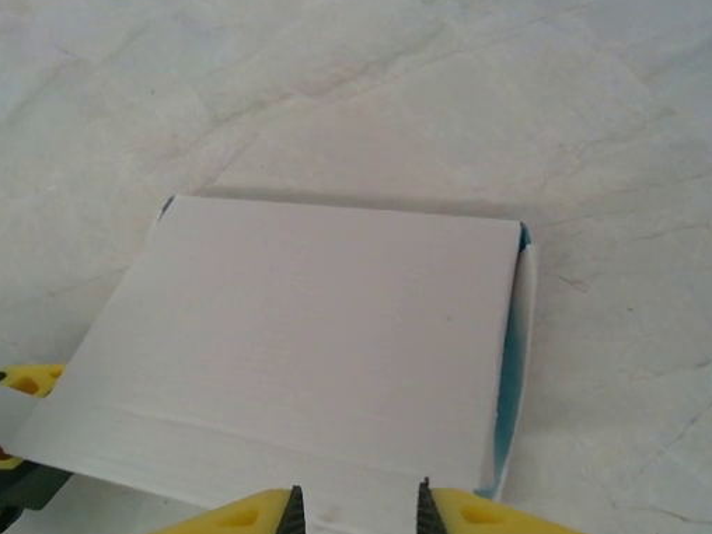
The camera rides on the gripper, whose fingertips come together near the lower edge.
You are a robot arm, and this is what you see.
- my fingertips and the box at pixel column 316, row 338: how far apart? A rough figure will do.
- 14 centimetres
